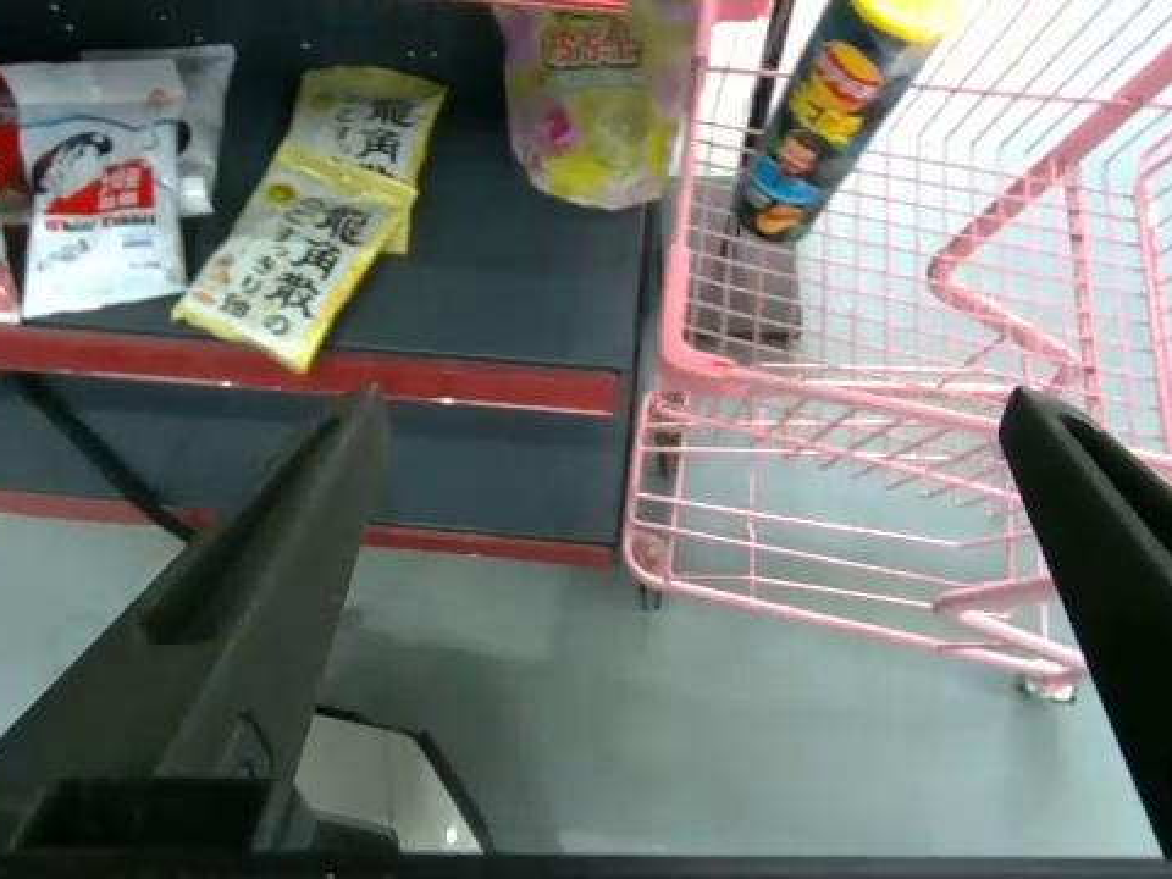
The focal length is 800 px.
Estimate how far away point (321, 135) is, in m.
0.718
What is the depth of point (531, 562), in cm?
110.8
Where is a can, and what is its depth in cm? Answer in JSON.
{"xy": [872, 40], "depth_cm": 43.3}
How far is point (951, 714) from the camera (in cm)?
108.2
